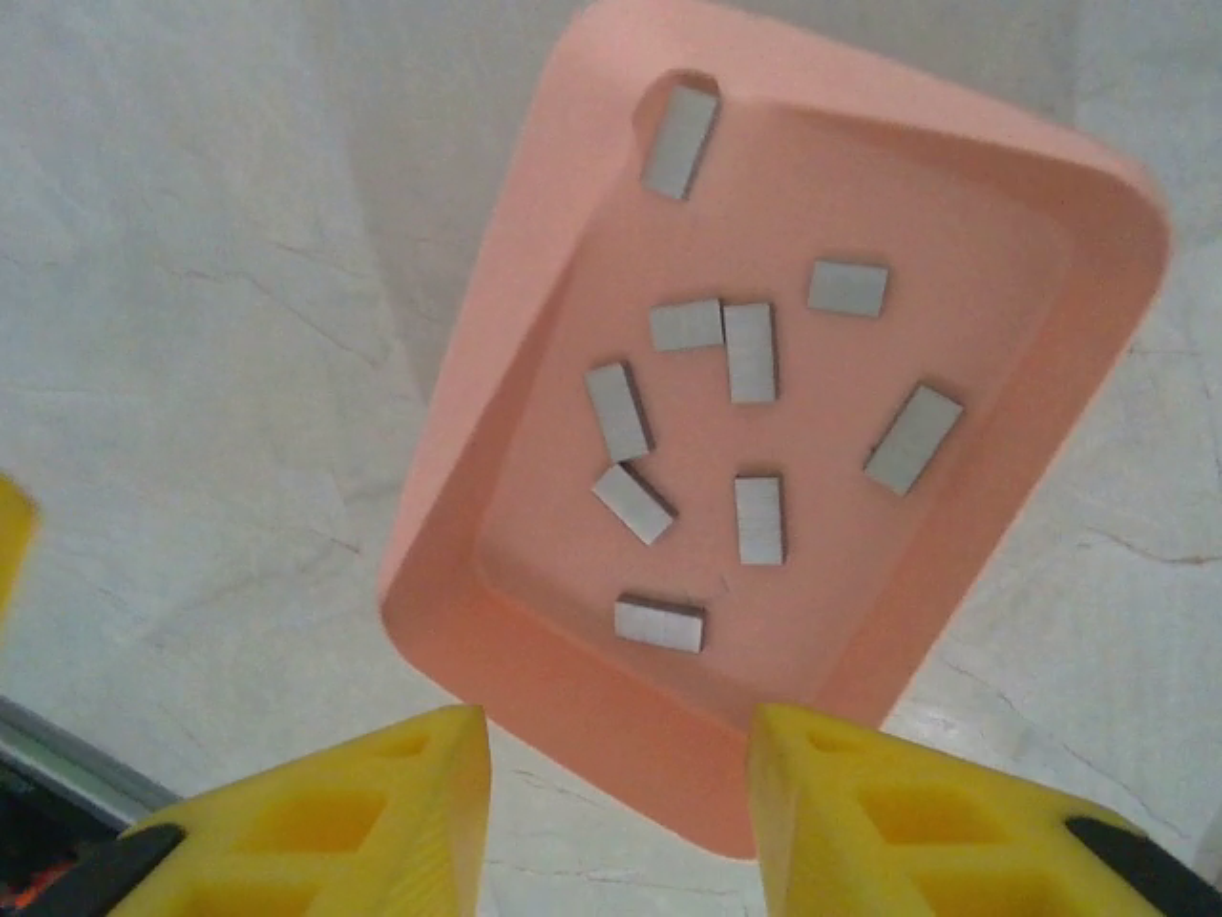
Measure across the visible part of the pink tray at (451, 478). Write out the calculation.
Actual span ≈ 18.6 cm
Edges: (532, 746), (911, 72)
Span in the image = √((911 - 532)² + (746 - 72)²) = 773 px
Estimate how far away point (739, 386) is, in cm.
20.4
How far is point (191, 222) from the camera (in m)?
0.265
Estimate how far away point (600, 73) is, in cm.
18.0
